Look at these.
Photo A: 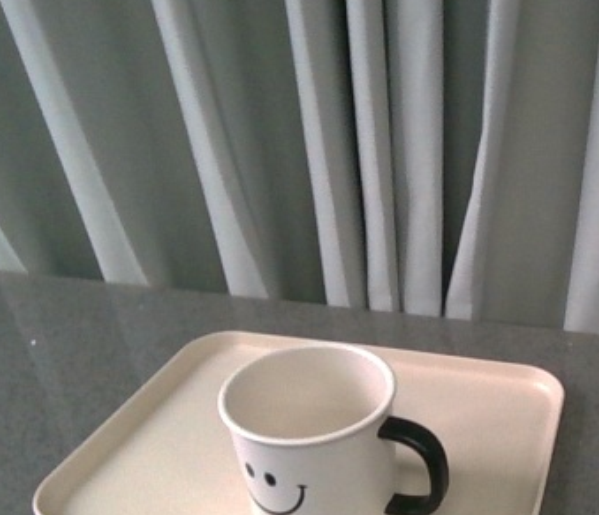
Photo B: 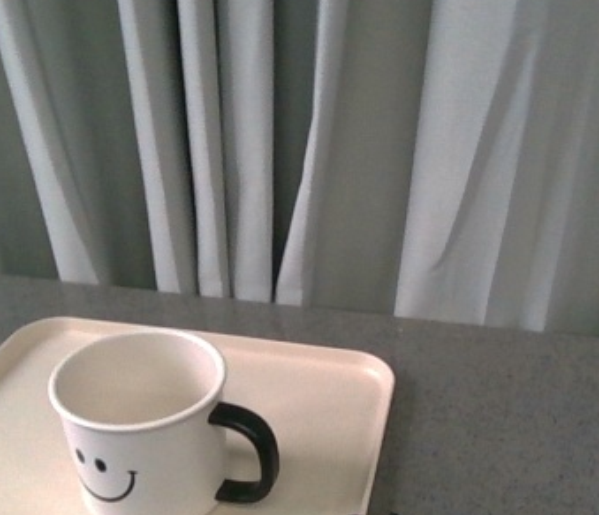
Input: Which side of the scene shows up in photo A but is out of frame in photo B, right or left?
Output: left
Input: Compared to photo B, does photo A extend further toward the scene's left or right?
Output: left
